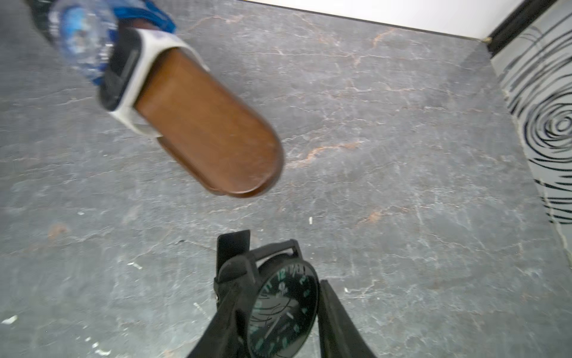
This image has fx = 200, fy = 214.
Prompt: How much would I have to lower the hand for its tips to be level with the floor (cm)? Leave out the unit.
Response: 14.4

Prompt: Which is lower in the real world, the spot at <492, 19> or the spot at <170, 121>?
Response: spot at <492, 19>

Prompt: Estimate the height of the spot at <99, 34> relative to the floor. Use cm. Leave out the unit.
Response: 16.6

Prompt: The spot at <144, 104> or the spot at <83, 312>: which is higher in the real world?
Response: spot at <144, 104>

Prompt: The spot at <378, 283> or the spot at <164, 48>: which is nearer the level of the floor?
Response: spot at <378, 283>

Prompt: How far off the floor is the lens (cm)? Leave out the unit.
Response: 25.1

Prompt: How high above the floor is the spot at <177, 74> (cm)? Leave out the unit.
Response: 15.6

